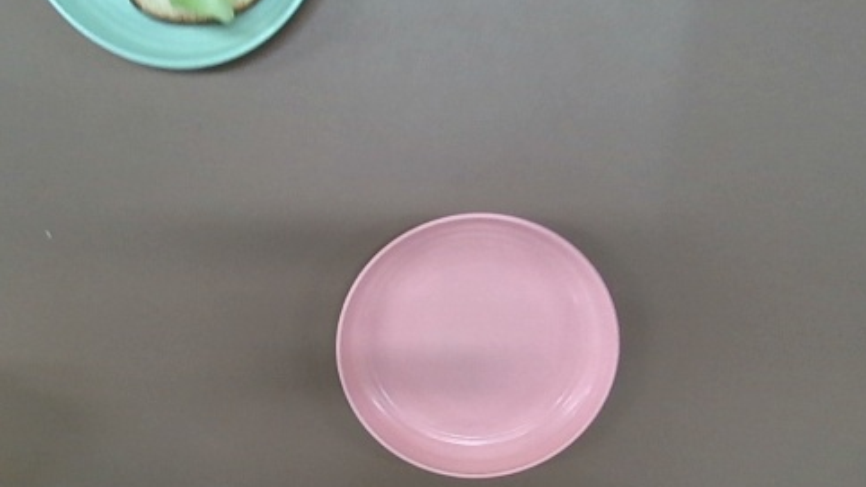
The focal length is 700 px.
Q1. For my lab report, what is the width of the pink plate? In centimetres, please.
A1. 19.8

